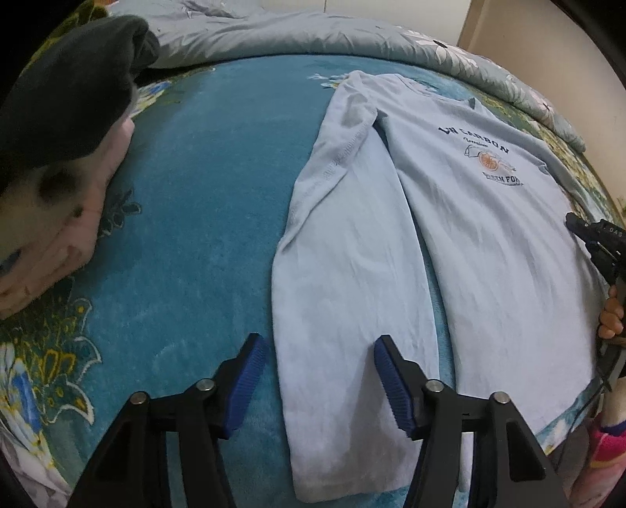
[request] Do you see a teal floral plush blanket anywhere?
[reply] yes
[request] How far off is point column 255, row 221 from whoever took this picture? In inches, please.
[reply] 6.3 in
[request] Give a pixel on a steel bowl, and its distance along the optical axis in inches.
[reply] I can't spot any steel bowl.
